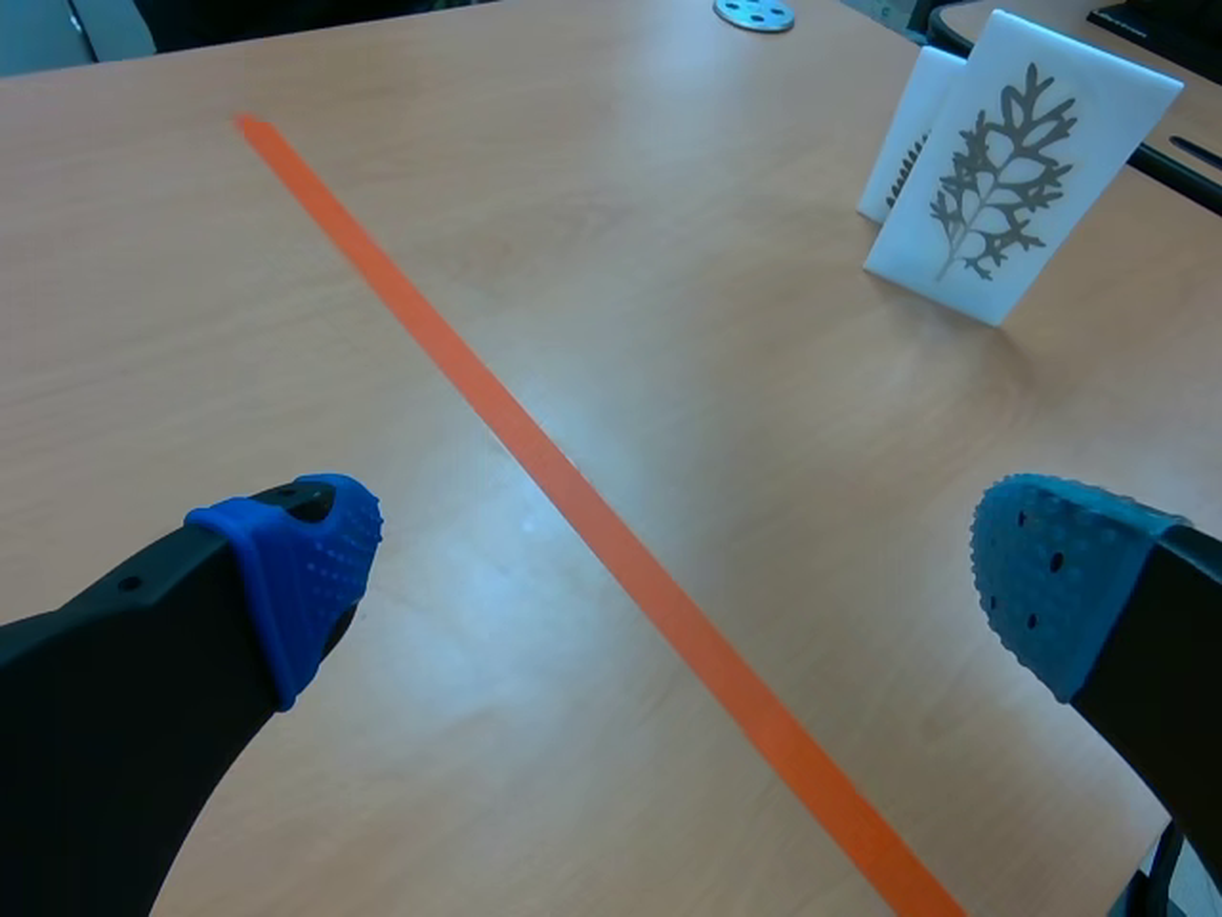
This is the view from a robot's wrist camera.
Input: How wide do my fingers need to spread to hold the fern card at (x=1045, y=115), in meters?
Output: 0.085 m
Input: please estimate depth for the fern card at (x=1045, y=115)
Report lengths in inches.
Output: 14.1 in
